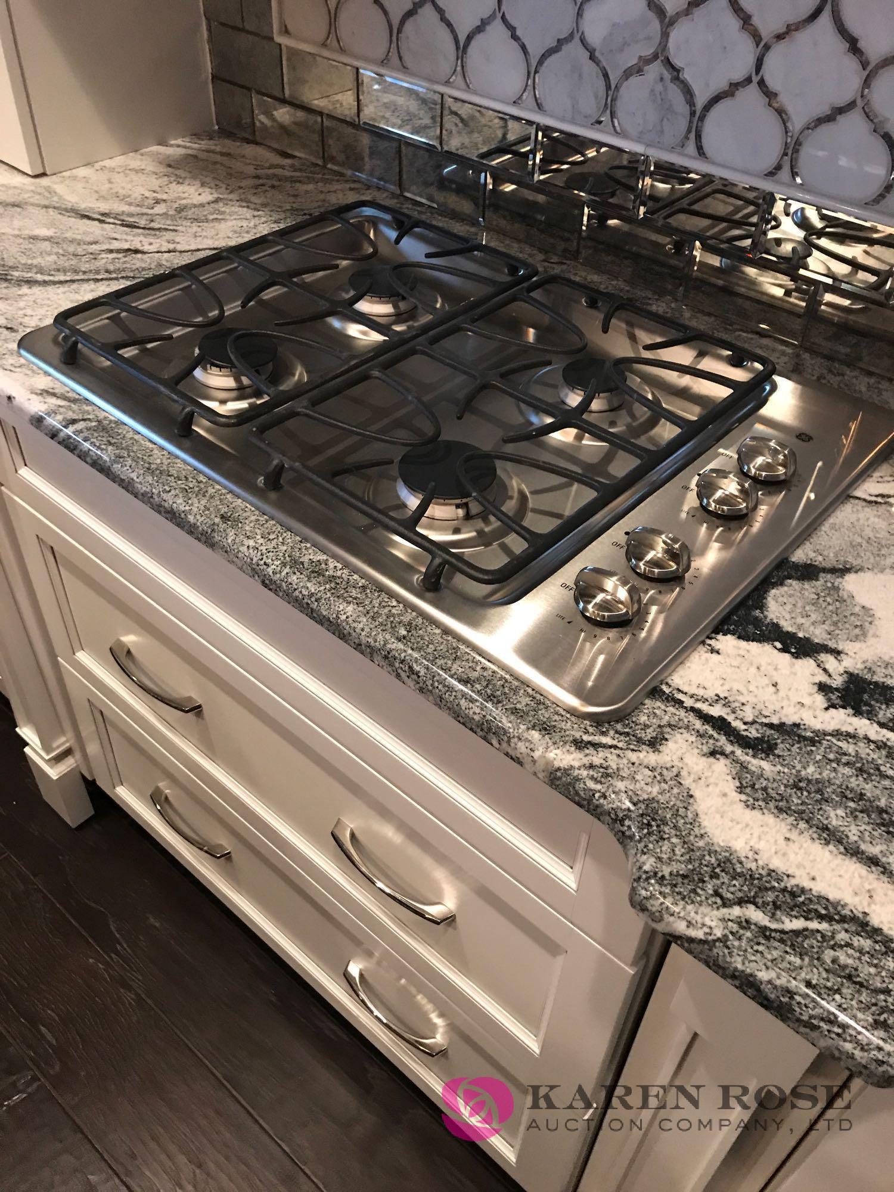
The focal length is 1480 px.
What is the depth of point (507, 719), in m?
1.032
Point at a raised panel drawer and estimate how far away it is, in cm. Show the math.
Position in the image: (324, 750)
Opposite edges: (14, 511), (634, 959)
Span in the image = √((634 - 14)² + (959 - 511)²) = 765 px
Physical span ≈ 66.3 cm
Depth = focal length × physical span / span in the image = 1480 × 66.3 / 765 = 128.3 cm
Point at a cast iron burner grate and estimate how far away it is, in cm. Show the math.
Position in the image: (555, 418)
Opposite edges: (262, 483), (766, 361)
Span in the image = √((766 - 262)² + (483 - 361)²) = 519 px
Physical span ≈ 43.4 cm
Depth = focal length × physical span / span in the image = 1480 × 43.4 / 519 = 123.8 cm
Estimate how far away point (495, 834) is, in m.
1.133
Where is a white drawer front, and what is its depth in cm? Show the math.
Position in the image: (409, 868)
Opposite edges: (75, 658), (628, 972)
Span in the image = √((628 - 75)² + (972 - 658)²) = 636 px
Physical span ≈ 54.2 cm
Depth = focal length × physical span / span in the image = 1480 × 54.2 / 636 = 126.1 cm
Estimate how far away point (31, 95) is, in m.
1.604
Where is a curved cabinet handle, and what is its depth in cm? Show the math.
Position in the image: (379, 884)
Opposite edges: (331, 833), (442, 922)
Span in the image = √((442 - 331)² + (922 - 833)²) = 142 px
Physical span ≈ 12.3 cm
Depth = focal length × physical span / span in the image = 1480 × 12.3 / 142 = 128.2 cm
